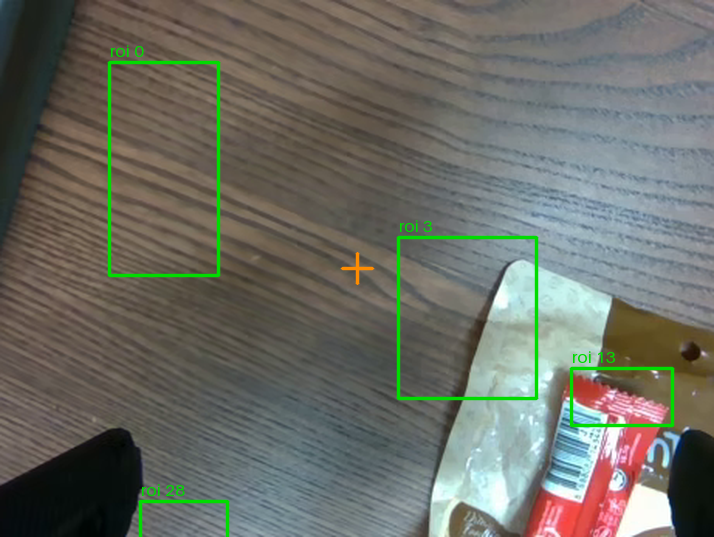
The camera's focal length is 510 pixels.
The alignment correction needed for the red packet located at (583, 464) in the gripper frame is 6.4 cm to the right and 6.1 cm down.
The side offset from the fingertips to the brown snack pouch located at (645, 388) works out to 9.2 cm to the right.
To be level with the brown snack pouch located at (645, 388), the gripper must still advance 7.8 cm.
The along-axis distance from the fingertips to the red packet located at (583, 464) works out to 5.7 cm.
